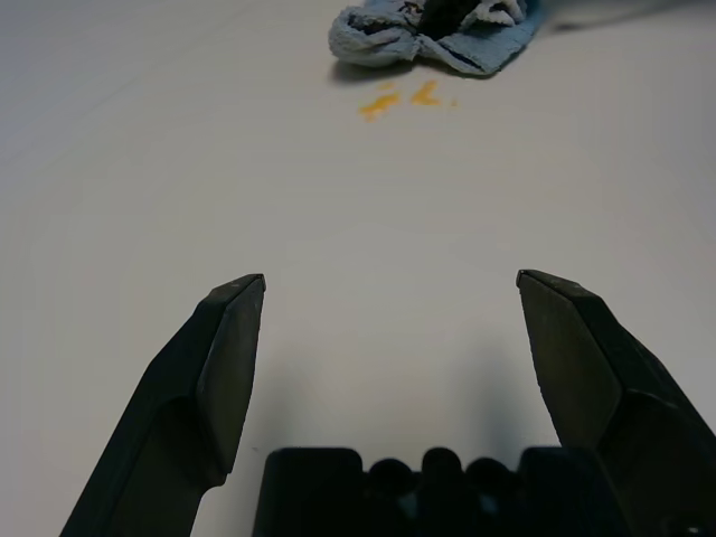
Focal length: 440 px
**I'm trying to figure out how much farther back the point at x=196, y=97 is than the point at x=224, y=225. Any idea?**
approx. 11.8 centimetres

